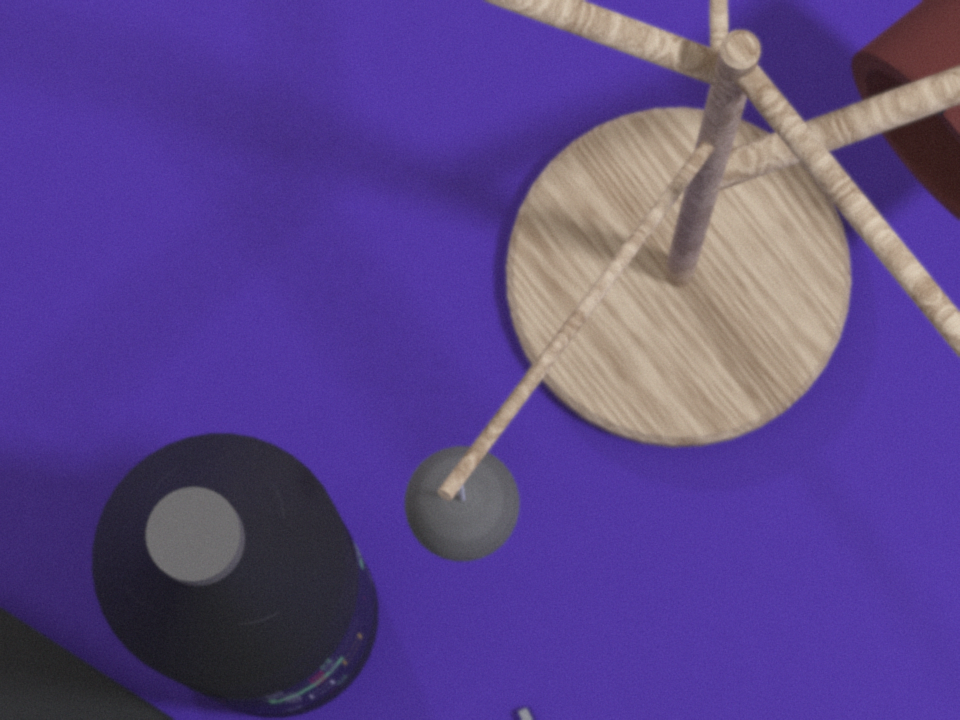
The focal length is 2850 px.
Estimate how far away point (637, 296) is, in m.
1.221
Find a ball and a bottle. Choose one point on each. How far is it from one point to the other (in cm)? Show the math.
Ball: pixel (459, 518), depth ≈ 96.5 cm
Bottle: pixel (235, 576), depth ≈ 92.9 cm
Gap across the image ≈ 7.5 cm
Depth gap = 96.5 - 92.9 = 3.6 cm
Distance = sqrt(gap across the image^2 + depth gap^2) = sqrt(7.5^2 + 3.6^2) = 8.3 cm
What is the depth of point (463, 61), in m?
1.254
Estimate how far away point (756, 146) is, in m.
1.042
